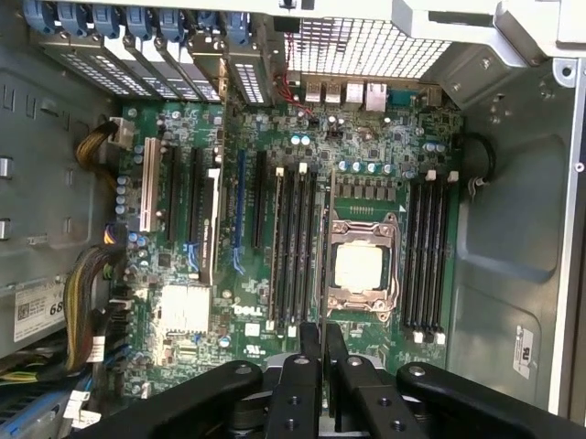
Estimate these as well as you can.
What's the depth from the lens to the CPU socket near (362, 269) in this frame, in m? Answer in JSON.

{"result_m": 0.332}

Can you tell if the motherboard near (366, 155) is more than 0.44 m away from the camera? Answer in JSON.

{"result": false}

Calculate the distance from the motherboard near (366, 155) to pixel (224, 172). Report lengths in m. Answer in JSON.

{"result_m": 0.138}

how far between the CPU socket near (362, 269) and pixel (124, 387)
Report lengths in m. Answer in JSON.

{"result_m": 0.255}

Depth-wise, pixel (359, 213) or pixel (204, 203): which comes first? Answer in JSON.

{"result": "pixel (204, 203)"}

